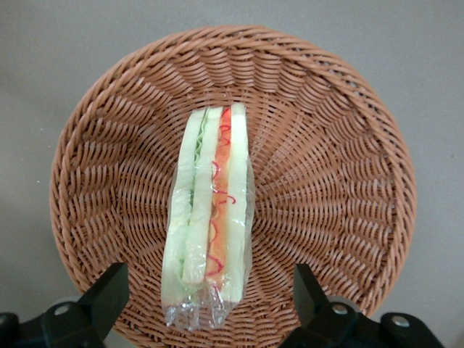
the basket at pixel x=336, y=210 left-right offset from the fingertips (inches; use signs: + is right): 4.3
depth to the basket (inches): 10.4
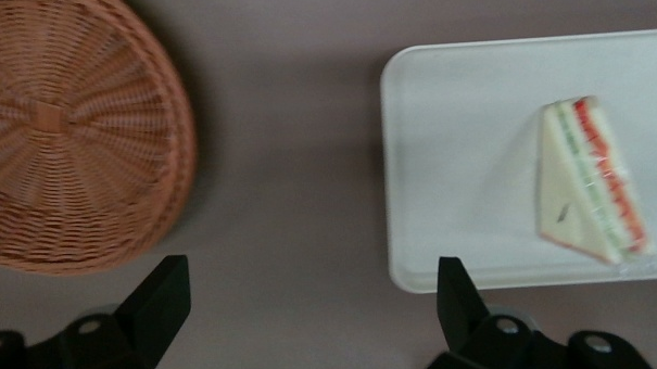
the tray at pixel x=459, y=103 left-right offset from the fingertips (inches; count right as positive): 4.7
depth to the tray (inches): 15.7
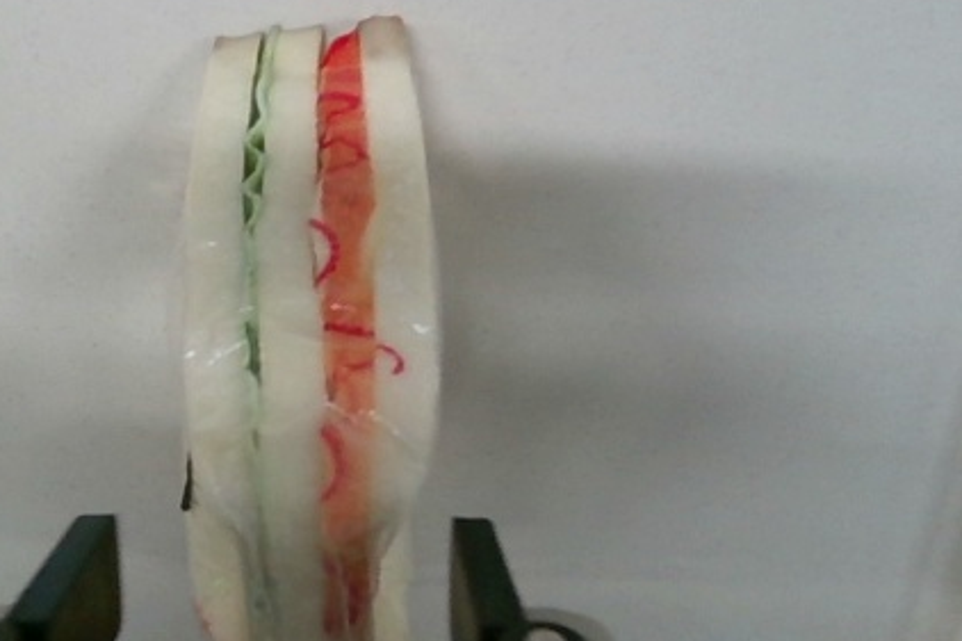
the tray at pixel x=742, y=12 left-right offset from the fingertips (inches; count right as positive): 4.1
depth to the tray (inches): 8.3
